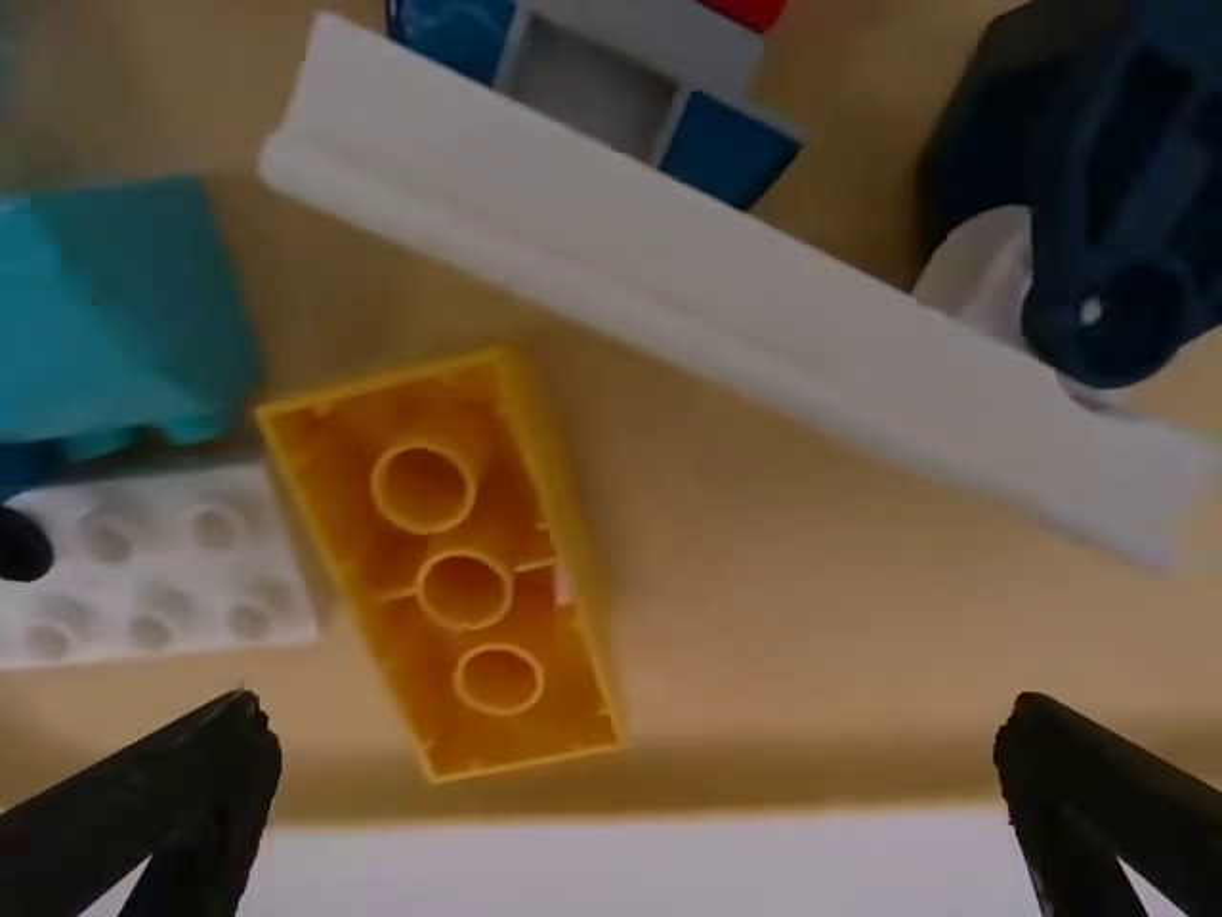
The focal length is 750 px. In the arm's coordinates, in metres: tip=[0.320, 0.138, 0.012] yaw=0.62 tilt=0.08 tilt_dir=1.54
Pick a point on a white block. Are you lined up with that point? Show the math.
White block: pixel (163, 564)
Going straight down, the gripper lands at: (619, 585)
Offset right in the image ≈ -0.074 m
Offset up in the image ≈ 0.008 m
Image right, in the arm's axes = (cos(yaw), sin(yaw)) = (cos(0.62), sin(0.62)) = (0.814, 0.581)
Image up, in the arm's axes = (-sin(yaw), cos(yaw)) = (-0.581, 0.814)
Move = offset right × image right + offset up × image up = -0.074 × (0.814, 0.581) + 0.008 × (-0.581, 0.814) = (-0.065, -0.036) m
New position = tip + move = (0.320, 0.138) + (-0.065, -0.036) = (0.255, 0.102) m
Length of the move = √((-0.065)² + (-0.036)²) = 0.074 m
Lined up (within 0.02 m)? 0.074 ≥ 0.02, so no
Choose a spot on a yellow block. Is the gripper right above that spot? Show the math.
Yellow block: pixel (455, 572)
Going straight down, the gripper lands at: (619, 585)
Offset right in the image ≈ -0.025 m
Offset up in the image ≈ 0.011 m
Image right, in the arm's axes = (cos(yaw), sin(yaw)) = (cos(0.62), sin(0.62)) = (0.814, 0.581)
Image up, in the arm's axes = (-sin(yaw), cos(yaw)) = (-0.581, 0.814)
Move = offset right × image right + offset up × image up = -0.025 × (0.814, 0.581) + 0.011 × (-0.581, 0.814) = (-0.027, -0.006) m
New position = tip + move = (0.320, 0.138) + (-0.027, -0.006) = (0.293, 0.132) m
Length of the move = √((-0.027)² + (-0.006)²) = 0.028 m
Lined up (within 0.02 m)? 0.028 ≥ 0.02, so no
